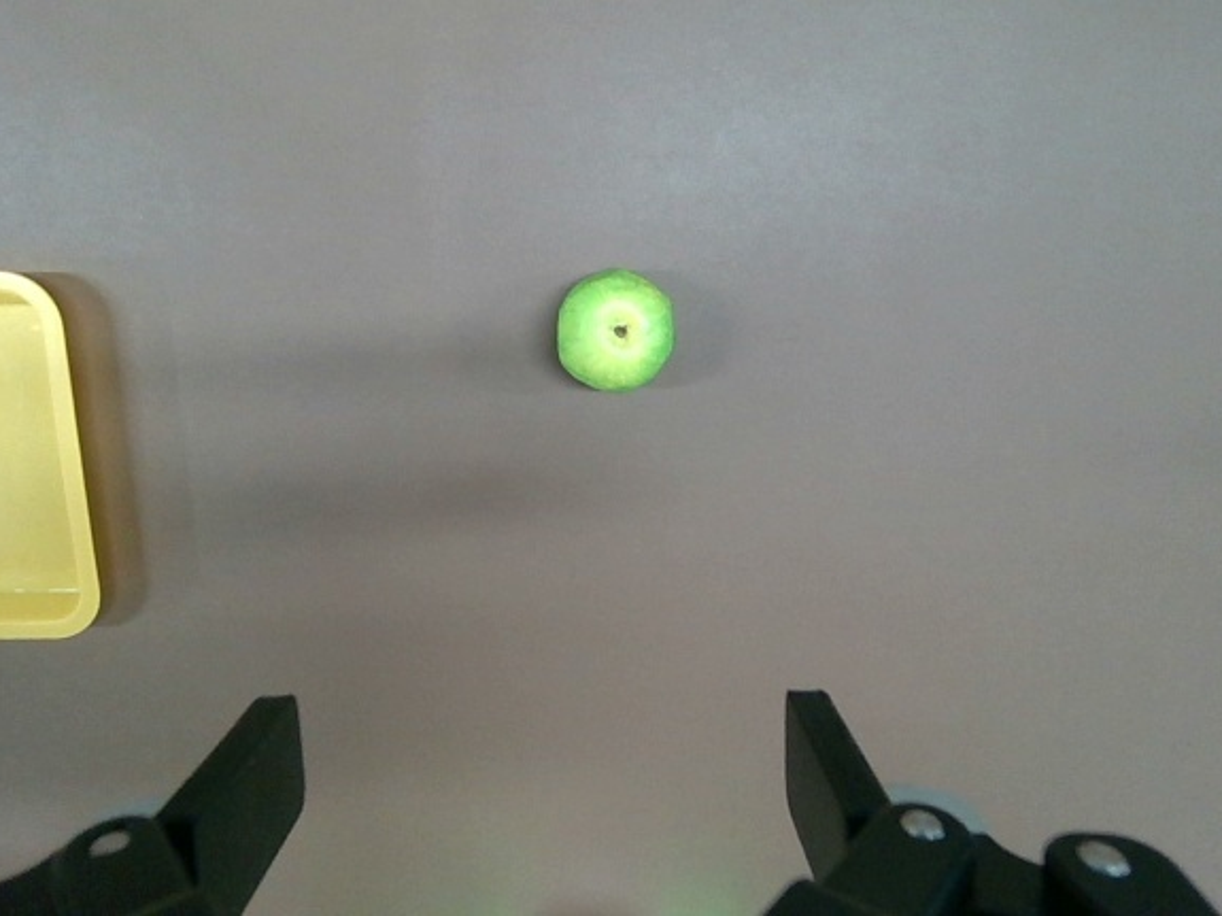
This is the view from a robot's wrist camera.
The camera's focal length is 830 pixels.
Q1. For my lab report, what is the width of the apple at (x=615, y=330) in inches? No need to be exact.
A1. ~3 inches.

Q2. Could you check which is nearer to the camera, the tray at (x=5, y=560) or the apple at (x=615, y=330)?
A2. The apple.

